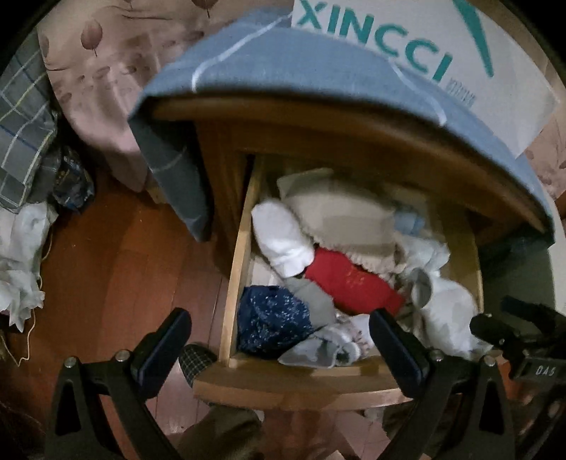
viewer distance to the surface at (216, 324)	48 centimeters
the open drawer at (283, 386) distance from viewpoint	14 centimeters
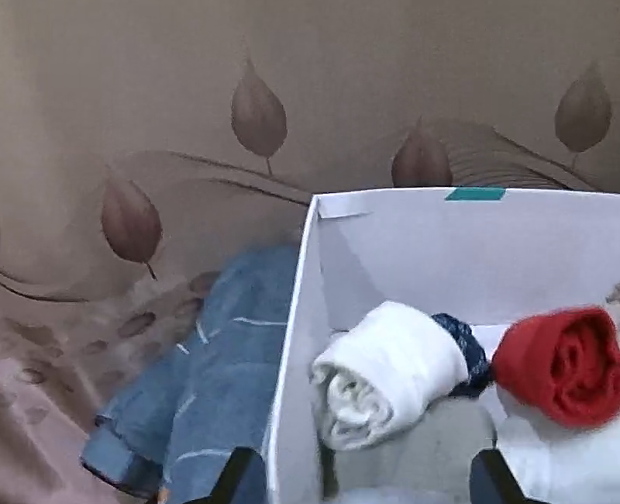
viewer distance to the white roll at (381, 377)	22 centimeters
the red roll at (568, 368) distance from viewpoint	19 centimeters
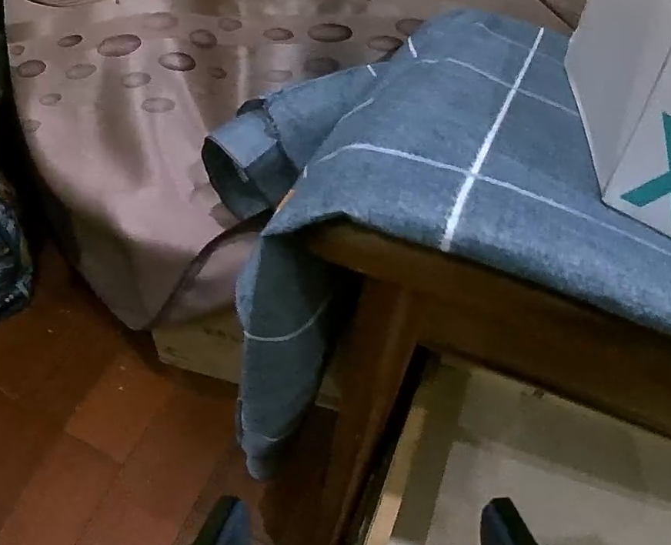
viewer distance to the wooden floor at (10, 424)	56 centimeters
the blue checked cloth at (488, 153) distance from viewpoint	16 centimeters
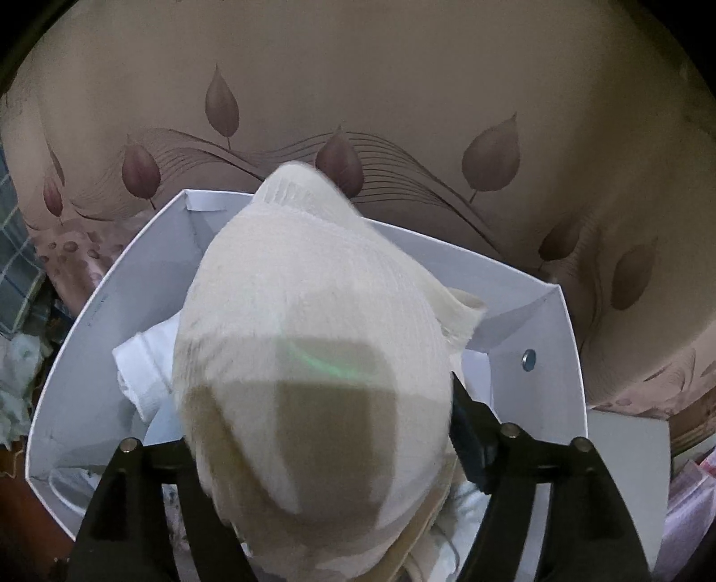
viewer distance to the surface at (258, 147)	28 centimeters
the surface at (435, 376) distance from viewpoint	7 centimeters
